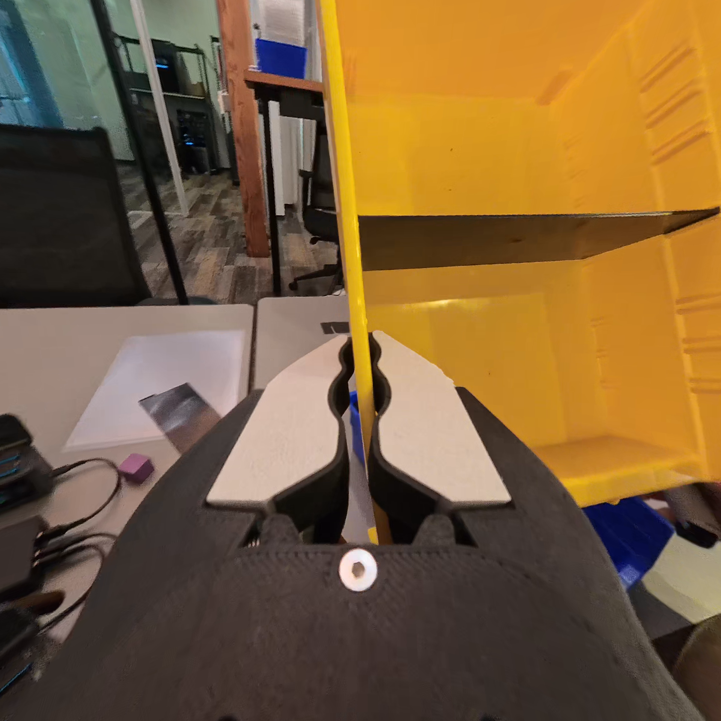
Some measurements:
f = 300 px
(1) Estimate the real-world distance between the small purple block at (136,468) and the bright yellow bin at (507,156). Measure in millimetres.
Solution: 498 millimetres
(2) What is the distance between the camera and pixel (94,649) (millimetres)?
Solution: 44 millimetres
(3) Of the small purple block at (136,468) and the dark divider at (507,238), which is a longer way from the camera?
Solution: the small purple block
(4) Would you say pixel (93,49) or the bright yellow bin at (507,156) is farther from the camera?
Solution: pixel (93,49)
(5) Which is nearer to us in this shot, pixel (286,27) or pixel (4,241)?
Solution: pixel (4,241)
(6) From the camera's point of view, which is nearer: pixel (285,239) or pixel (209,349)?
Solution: pixel (209,349)
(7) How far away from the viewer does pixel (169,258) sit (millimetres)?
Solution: 1608 millimetres
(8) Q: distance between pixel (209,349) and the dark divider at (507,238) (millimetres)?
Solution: 583 millimetres
